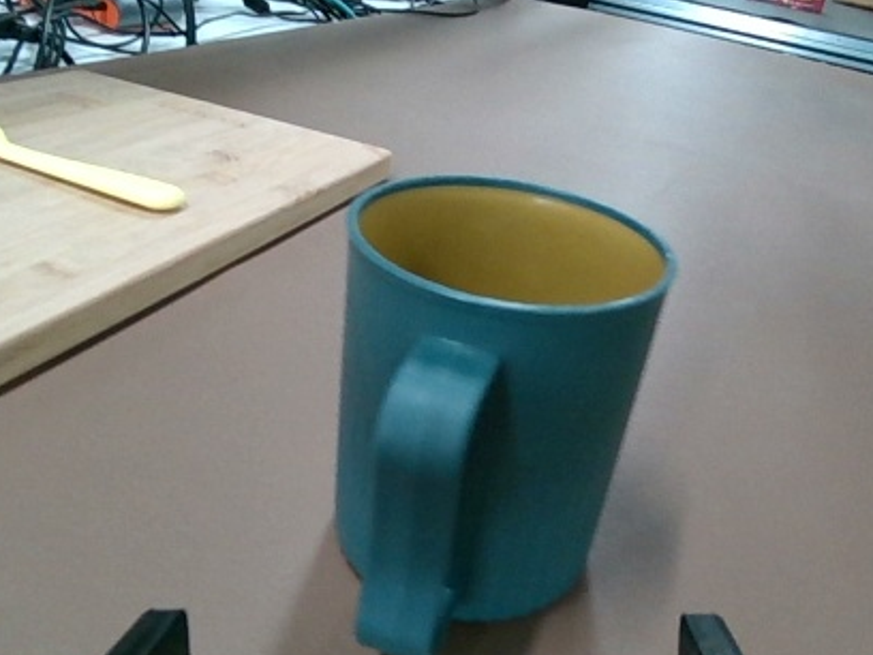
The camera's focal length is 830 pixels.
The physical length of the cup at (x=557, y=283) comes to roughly 4.7 inches.
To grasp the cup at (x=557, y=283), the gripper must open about 2.8 inches.
